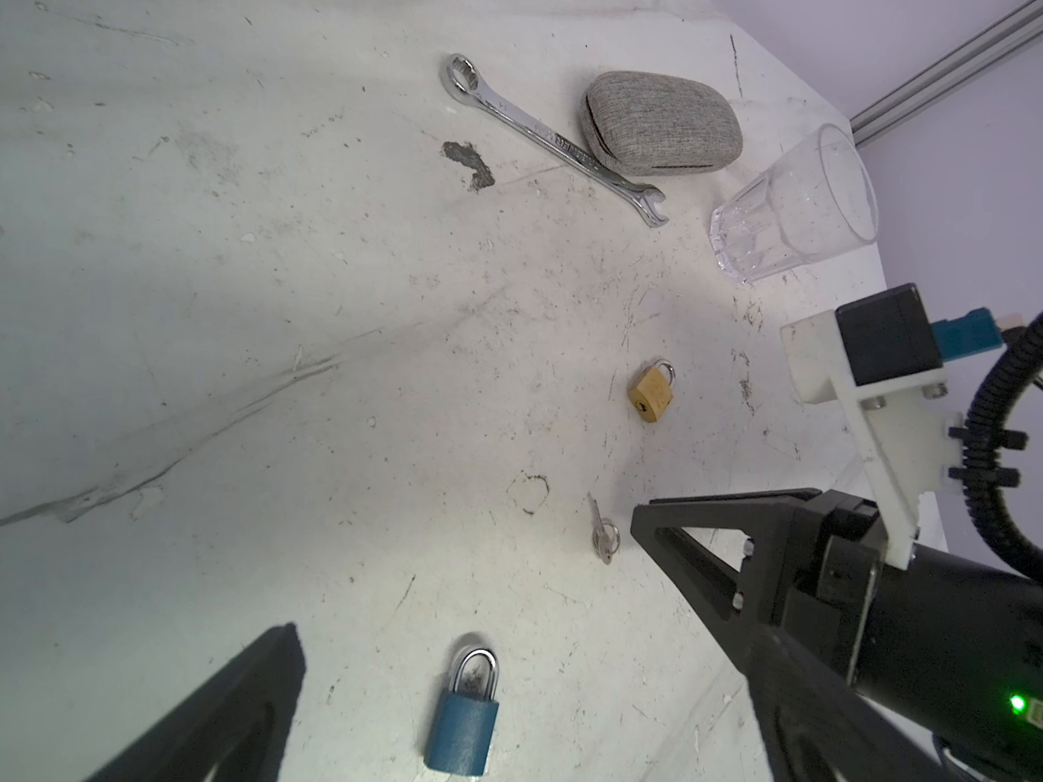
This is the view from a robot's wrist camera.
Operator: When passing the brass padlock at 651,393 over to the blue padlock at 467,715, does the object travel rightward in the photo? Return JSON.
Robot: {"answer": "no"}
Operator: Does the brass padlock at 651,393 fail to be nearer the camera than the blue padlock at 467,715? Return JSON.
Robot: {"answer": "yes"}
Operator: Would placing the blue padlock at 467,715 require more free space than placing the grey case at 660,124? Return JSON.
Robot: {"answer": "no"}
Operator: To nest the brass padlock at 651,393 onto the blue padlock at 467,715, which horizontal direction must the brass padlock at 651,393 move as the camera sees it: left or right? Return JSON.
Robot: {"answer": "left"}
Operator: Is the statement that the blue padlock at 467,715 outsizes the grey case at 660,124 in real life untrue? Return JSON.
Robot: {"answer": "yes"}
